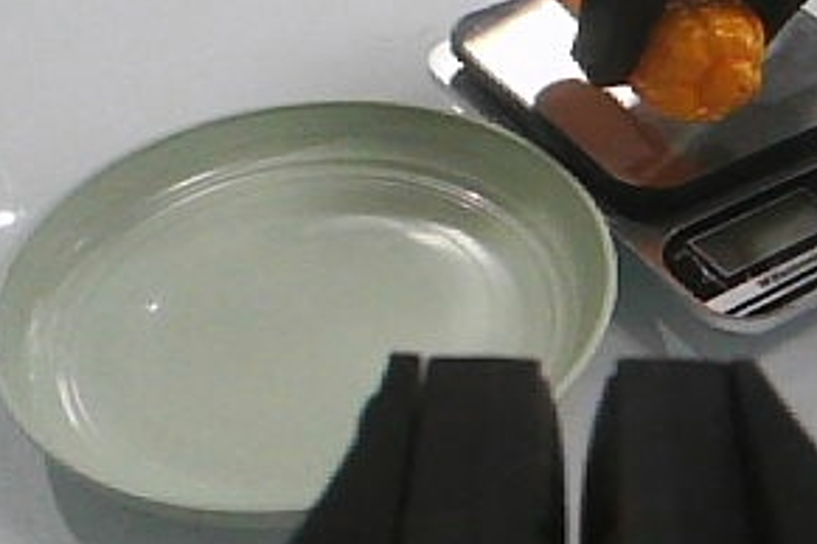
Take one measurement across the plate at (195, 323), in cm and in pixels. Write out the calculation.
Real size ≈ 19.1 cm
Edges: (18, 423), (563, 171)
Size in pixels = √((563 − 18)² + (423 − 171)²) = 600 px
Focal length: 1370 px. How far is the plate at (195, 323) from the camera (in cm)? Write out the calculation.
Distance = focal length × real size ÷ size in pixels = 1370 × 19.1 ÷ 600 = 43.6 cm
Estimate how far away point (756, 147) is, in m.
0.49
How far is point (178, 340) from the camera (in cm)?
44.6
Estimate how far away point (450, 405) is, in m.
0.10
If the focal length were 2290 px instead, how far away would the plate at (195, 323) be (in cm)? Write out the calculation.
Distance = focal length × real size ÷ size in pixels = 2290 × 19.1 ÷ 600 = 72.9 cm
